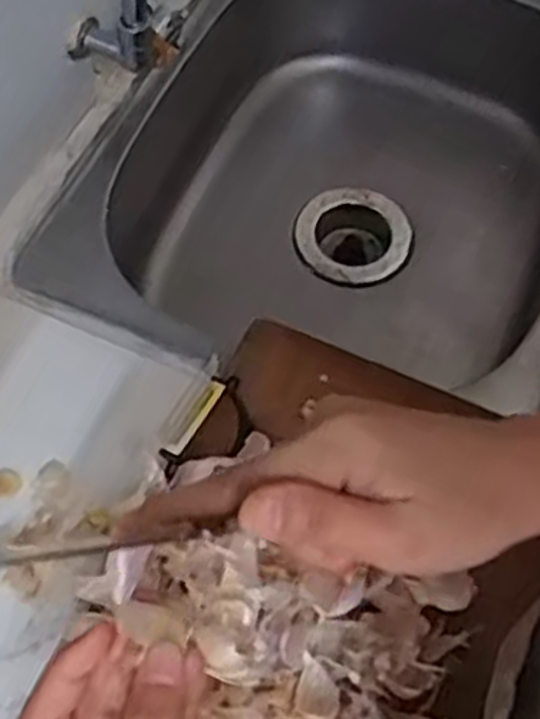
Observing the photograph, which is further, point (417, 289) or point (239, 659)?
point (417, 289)

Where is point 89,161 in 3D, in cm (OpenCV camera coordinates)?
(-14.1, -15.6, 69.1)

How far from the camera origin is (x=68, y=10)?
0.652m

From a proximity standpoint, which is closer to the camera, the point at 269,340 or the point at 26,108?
the point at 269,340

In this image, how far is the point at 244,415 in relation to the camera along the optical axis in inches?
22.02

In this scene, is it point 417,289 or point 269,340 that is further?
point 417,289

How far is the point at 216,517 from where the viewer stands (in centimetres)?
31.9

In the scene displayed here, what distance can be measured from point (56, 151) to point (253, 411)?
272mm

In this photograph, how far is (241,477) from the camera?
0.318 m

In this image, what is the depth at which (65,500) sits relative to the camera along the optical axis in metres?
0.568

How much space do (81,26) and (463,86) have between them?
0.409 metres

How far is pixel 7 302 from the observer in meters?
0.636

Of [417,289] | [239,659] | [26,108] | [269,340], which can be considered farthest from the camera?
[417,289]

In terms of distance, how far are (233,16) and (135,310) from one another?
37.3cm

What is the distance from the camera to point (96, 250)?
0.651 meters

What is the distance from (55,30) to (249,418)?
34.0 centimetres

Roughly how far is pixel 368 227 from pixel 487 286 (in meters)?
0.137

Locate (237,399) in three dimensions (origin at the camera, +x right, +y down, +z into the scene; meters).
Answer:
(-0.020, 0.023, 0.559)

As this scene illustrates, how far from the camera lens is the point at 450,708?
486 millimetres

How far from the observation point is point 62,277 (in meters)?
0.636

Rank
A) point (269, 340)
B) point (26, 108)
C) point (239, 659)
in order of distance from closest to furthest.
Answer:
point (239, 659)
point (269, 340)
point (26, 108)

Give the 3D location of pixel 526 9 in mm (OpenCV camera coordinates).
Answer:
(233, -318, 778)

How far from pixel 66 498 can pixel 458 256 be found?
413 mm
